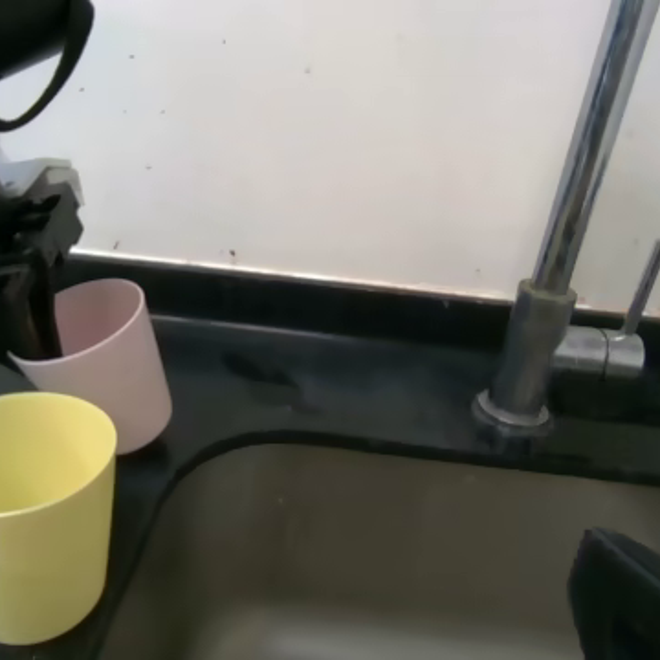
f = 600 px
fingertip distance (the pink cup at (107, 373)) ... 21.8 cm
fingertip distance (the tap at (591, 349)) ... 37.0 cm
fingertip distance (the yellow cup at (17, 451)) ... 20.5 cm
